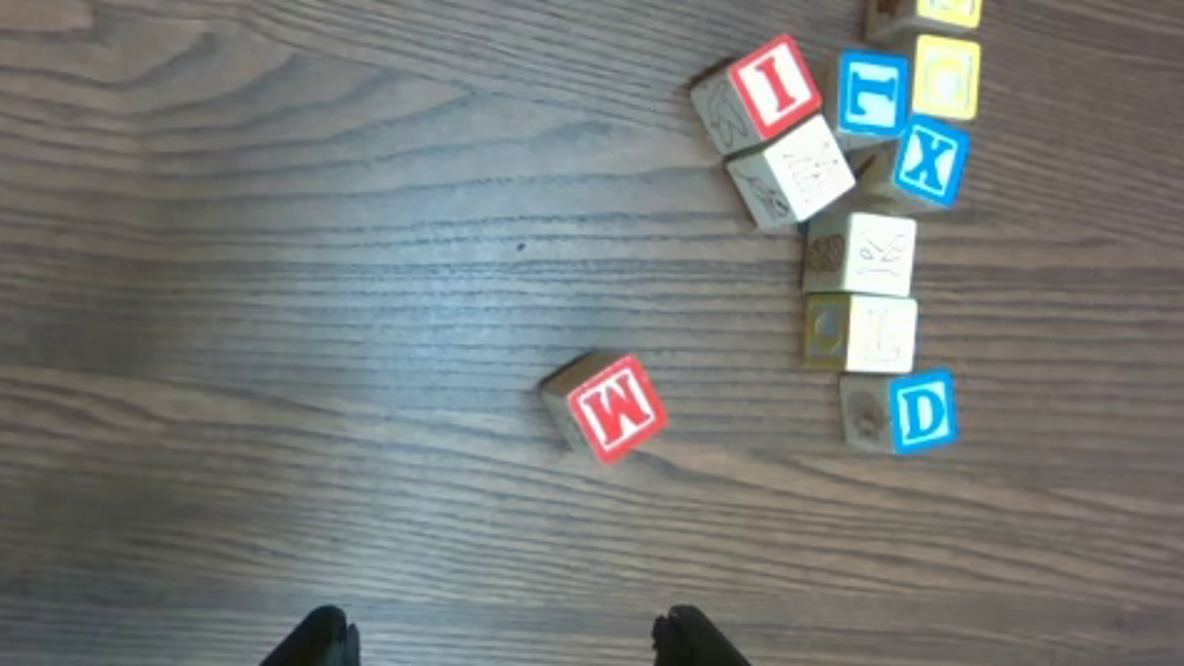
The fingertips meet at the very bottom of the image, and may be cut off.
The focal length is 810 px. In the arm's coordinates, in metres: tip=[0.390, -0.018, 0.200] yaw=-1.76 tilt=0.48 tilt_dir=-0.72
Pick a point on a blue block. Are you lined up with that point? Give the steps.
Blue block: at (930, 160)
Going straight down, the gripper lands at: (347, 431)
Offset right in the picture ≈ 0.220 m
Offset up in the picture ≈ 0.104 m
Picture right, in the arm's axes = (cos(yaw), sin(yaw)) = (cos(-1.76), sin(-1.76)) = (-0.188, -0.982)
Picture up, in the arm's axes = (-sin(yaw), cos(yaw)) = (0.982, -0.188)
Move = offset right × picture right + offset up × picture up = 0.220 × (-0.188, -0.982) + 0.104 × (0.982, -0.188) = (0.061, -0.236) m
New position = tip + move = (0.390, -0.018) + (0.061, -0.236) = (0.451, -0.254) m
Distance to move = √(0.061² + (-0.236)²) = 0.244 m
Lined up (within 0.02 m)? 0.244 ≥ 0.02, so no
